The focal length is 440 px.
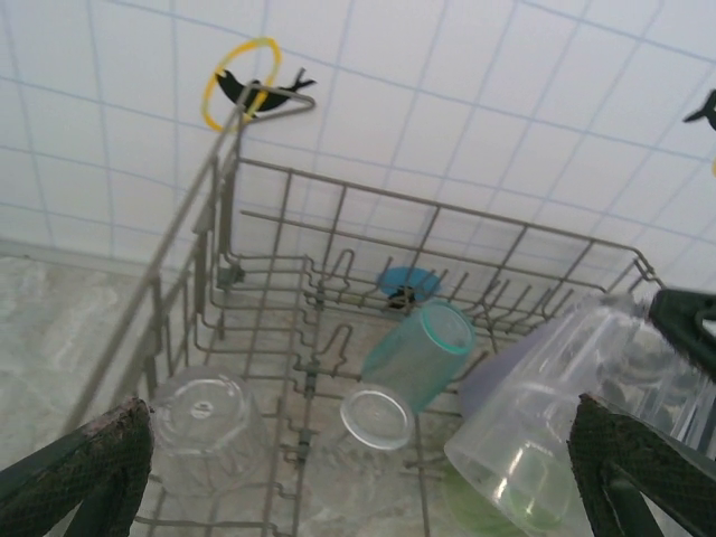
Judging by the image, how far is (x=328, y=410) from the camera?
453mm

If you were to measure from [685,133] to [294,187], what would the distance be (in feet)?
1.38

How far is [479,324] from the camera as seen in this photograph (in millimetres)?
601

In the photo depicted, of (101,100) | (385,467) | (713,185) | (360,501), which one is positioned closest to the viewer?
(385,467)

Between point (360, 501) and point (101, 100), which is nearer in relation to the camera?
point (360, 501)

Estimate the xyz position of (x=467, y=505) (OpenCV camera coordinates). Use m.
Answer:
(0.093, 0.198, 0.367)

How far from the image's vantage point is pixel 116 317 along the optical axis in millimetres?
473

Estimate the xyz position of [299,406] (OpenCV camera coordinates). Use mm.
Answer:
(-59, 139, 449)

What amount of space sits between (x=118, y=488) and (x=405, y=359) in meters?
0.32

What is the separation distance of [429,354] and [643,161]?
0.33m

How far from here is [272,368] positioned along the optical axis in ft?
1.55

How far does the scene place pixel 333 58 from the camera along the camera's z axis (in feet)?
1.33

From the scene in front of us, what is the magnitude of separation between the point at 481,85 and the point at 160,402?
0.39 m

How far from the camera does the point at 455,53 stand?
15.88 inches

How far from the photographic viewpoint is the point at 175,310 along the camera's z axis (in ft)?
1.64

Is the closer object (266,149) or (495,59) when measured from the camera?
(495,59)

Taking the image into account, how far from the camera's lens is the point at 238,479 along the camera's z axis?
0.30 m

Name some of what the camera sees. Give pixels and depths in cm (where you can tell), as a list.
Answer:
- lavender cup (493, 375)
- teal cup (420, 352): 37.7 cm
